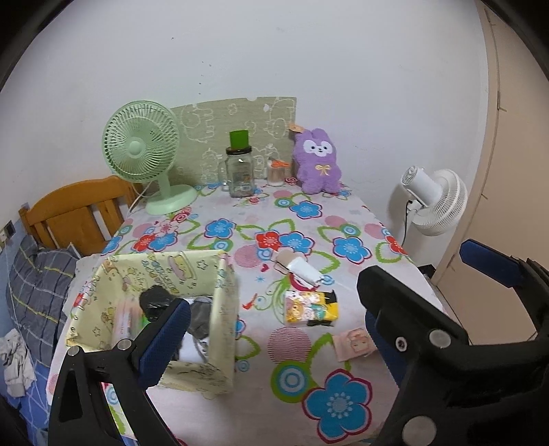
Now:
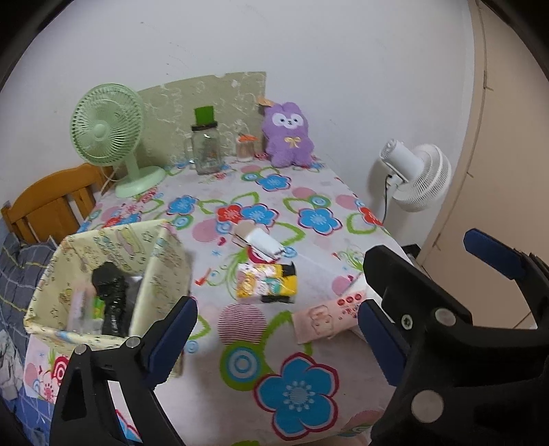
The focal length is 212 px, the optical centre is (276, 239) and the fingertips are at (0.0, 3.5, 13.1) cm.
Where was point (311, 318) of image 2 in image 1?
[350, 339]
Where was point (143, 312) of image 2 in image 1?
[217, 340]
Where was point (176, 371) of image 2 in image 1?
[229, 388]
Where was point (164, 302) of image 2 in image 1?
[227, 328]
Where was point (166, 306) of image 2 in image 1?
[228, 332]
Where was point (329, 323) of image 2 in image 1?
[365, 343]
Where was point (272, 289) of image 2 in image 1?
[318, 314]
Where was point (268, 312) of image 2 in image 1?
[312, 335]
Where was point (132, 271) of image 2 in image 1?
[179, 294]
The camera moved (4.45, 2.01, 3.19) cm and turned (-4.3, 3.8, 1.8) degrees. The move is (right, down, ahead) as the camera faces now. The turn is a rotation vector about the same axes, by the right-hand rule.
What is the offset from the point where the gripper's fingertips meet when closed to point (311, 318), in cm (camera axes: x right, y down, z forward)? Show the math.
In image 1: (350, 339)
Lens distortion: too large to triangulate
Estimated depth: about 22.5 cm
Right of the camera: about 4.0 cm
Down from the camera: about 8.9 cm
Offset = (right, down, depth) - fingertips = (4.0, 8.9, 22.5) - (0.0, 3.5, 13.1) = (4.0, 5.4, 9.4) cm
Between the fingers? no
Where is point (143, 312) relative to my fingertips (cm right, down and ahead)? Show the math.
In image 1: (217, 340)
Lens distortion: too large to triangulate
Estimated depth: about 13.6 cm
Right of the camera: about -10.5 cm
Down from the camera: about 5.7 cm
Offset = (right, down, depth) - fingertips = (-10.5, 5.7, 13.6) - (0.0, 3.5, 13.1) = (-10.5, 2.2, 0.5) cm
Between the fingers? no
